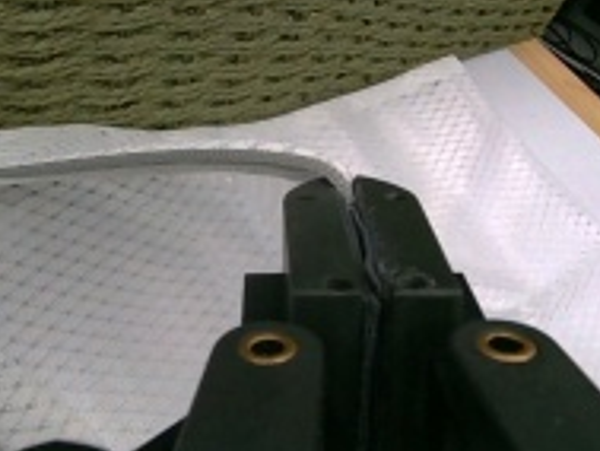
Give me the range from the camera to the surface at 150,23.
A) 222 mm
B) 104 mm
A
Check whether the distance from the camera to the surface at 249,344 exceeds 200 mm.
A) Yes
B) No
B
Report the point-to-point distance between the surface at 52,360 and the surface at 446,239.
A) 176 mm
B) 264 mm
A
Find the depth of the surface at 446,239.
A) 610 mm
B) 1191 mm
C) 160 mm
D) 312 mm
D
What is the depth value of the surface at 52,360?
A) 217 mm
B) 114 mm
A
